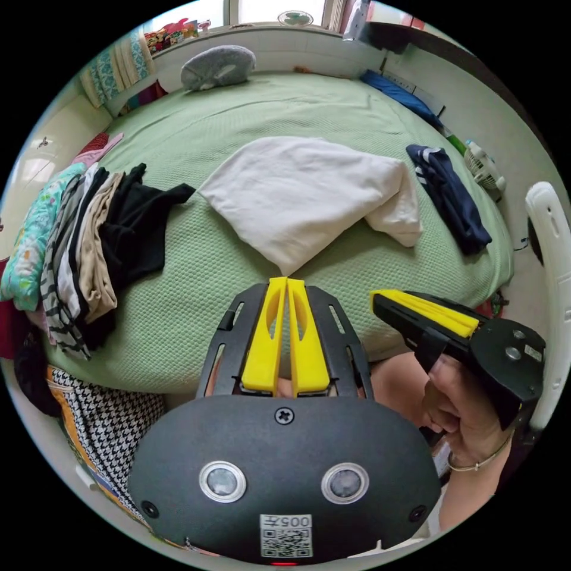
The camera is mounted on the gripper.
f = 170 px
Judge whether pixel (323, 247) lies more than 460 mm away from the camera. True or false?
false

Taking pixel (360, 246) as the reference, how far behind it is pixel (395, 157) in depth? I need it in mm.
about 49 mm

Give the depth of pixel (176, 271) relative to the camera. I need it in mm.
about 240 mm

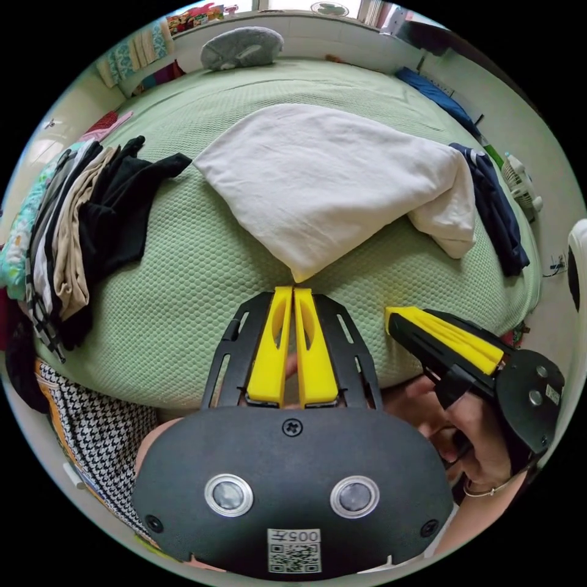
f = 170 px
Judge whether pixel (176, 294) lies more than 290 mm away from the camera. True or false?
false

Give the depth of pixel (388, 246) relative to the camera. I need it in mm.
about 179 mm

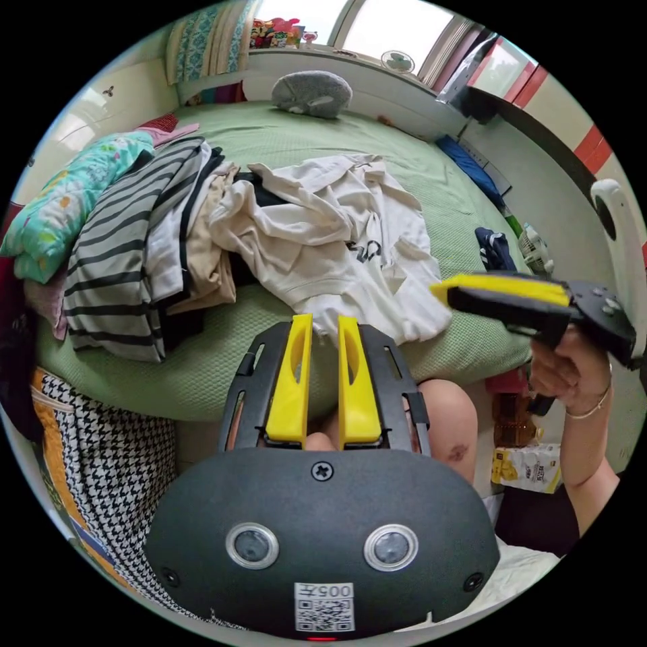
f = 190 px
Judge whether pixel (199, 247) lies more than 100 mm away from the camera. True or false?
true

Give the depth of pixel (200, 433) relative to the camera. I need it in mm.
about 583 mm

